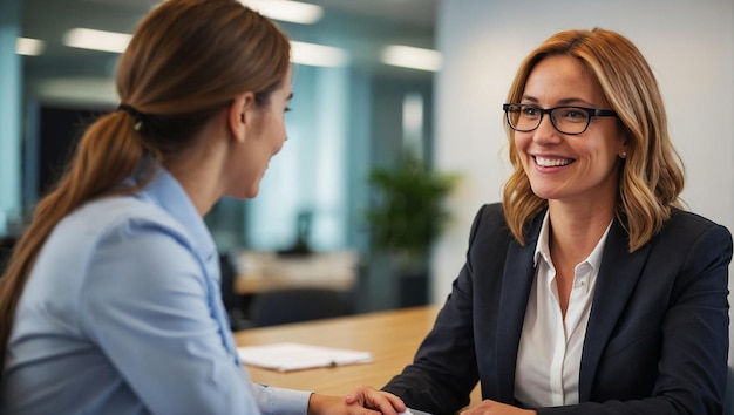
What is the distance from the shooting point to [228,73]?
128cm

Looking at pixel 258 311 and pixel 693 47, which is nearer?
pixel 258 311

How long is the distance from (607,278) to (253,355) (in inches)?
45.9

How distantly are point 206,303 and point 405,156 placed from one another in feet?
25.1

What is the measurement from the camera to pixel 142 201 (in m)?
1.23

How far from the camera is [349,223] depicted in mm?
9172

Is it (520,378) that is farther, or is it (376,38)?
(376,38)

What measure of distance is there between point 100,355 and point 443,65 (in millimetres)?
6688

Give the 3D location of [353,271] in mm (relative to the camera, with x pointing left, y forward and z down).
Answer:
(140, 8820, 665)

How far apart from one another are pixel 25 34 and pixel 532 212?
6.07 m

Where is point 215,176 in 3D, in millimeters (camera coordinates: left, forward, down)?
(243, 1358, -50)

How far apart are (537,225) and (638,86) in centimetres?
42

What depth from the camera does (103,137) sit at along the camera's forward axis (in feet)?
4.14

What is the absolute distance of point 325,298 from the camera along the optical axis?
385cm

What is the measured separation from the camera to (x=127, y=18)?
7.49m

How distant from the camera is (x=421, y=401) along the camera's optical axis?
1.94 meters

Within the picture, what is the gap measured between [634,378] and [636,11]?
411 centimetres

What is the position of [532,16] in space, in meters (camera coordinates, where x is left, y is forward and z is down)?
(-1.26, 6.43, -1.45)

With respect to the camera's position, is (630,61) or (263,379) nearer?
(630,61)

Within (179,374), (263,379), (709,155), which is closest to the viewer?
(179,374)

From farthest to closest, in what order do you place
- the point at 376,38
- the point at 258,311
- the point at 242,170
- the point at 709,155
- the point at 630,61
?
1. the point at 376,38
2. the point at 709,155
3. the point at 258,311
4. the point at 630,61
5. the point at 242,170

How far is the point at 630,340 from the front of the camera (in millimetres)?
1825

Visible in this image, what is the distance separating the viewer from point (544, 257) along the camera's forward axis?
205 cm
